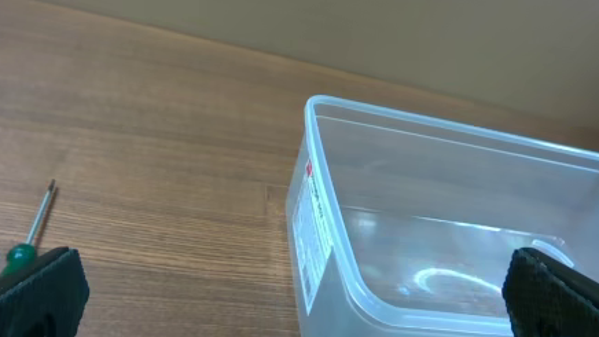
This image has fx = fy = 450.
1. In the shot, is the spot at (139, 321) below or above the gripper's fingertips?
Below.
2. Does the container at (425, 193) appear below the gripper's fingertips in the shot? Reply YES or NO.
NO.
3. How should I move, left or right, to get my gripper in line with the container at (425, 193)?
Right.
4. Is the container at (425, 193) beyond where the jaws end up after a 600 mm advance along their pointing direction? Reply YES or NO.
NO.
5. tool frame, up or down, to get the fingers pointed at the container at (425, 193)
Down.
